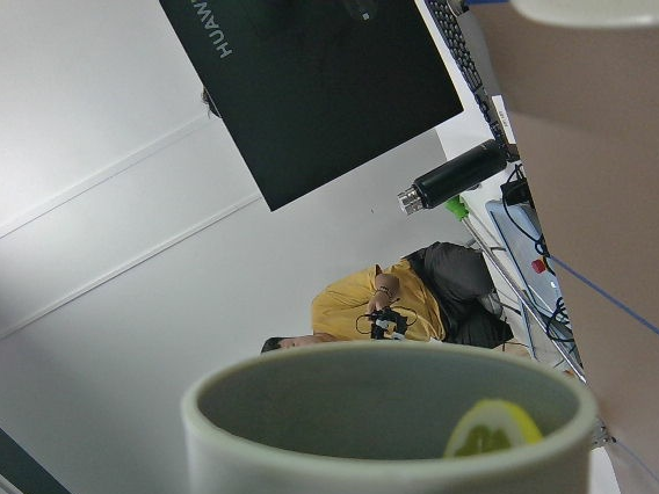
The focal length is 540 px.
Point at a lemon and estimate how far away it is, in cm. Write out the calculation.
Location: (492, 430)
Edges: (452, 431), (533, 419)
Size in pixels = √((533 - 452)² + (431 - 419)²) = 82 px
Physical size ≈ 2.6 cm
Depth = focal length × physical size / size in pixels = 540 × 2.6 / 82 = 17.1 cm
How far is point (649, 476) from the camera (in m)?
0.920
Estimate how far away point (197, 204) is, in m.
2.648
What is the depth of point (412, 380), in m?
0.153
